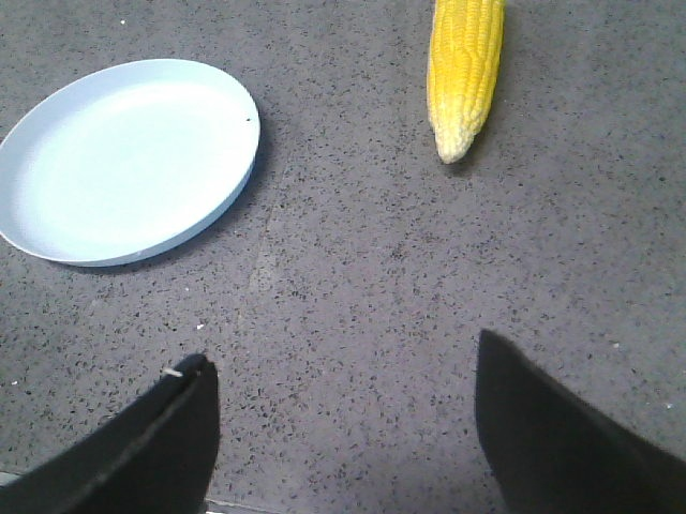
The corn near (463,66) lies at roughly 34.3 cm from the camera.
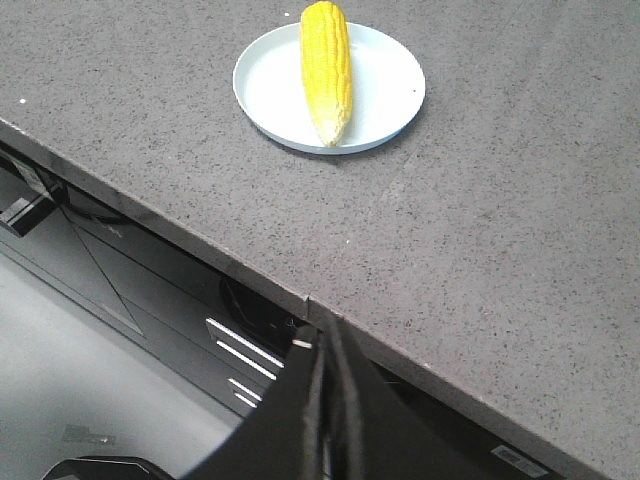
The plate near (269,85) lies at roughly 49.5 cm from the camera.
